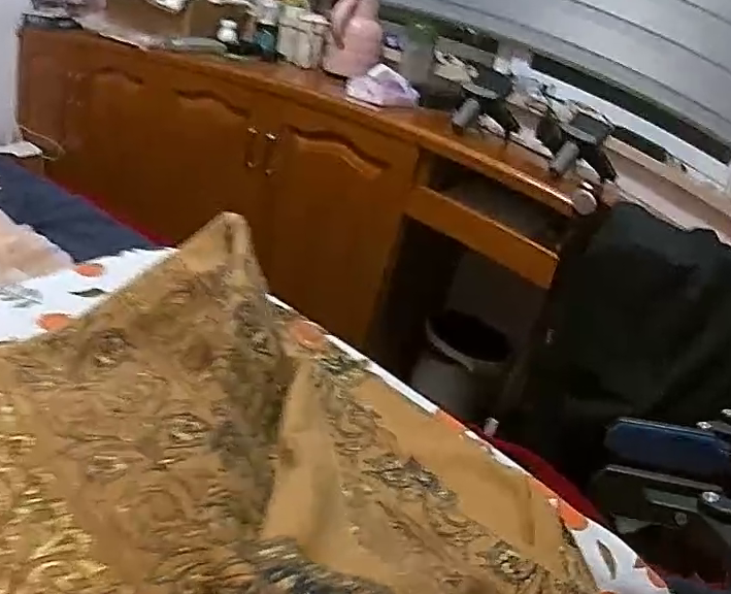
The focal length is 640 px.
depth difference (the surface at x=517, y=253 farther than the surface at x=337, y=355) (m) = 0.8
depth difference (the surface at x=267, y=102 farther than the surface at x=436, y=537) (m) = 1.2
the surface at x=524, y=300 depth value (m) = 1.7
distance from the surface at x=337, y=355 to the surface at x=524, y=300 (m) = 1.3
the surface at x=160, y=18 depth value (m) = 1.6
true distance the surface at x=321, y=276 to the surface at x=267, y=102 (m) = 0.4
depth reading for the surface at x=321, y=276 (m) = 1.5
